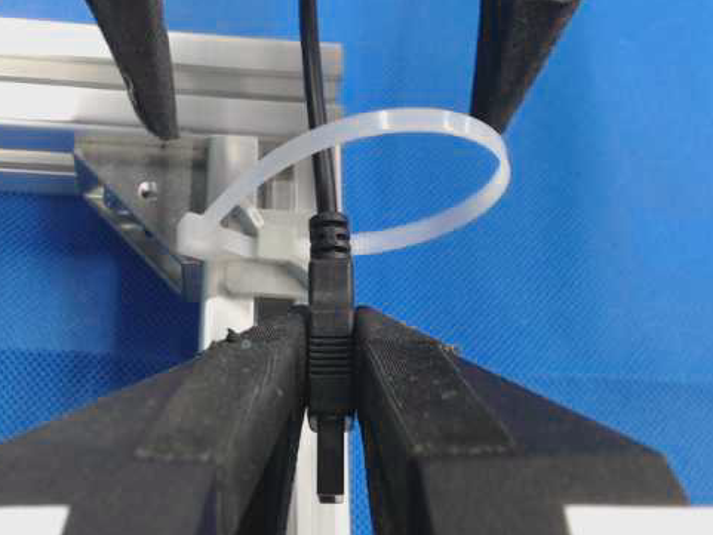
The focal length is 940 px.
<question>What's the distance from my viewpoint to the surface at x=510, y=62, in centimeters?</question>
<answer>15.8 cm</answer>
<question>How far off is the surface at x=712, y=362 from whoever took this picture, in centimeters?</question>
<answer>23.5 cm</answer>
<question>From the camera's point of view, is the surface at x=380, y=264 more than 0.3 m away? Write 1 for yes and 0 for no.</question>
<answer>0</answer>
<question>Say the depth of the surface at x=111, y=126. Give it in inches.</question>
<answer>8.1 in</answer>
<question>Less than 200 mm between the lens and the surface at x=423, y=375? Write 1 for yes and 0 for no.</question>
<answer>1</answer>
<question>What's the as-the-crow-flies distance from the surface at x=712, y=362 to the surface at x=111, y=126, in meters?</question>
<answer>0.154 m</answer>
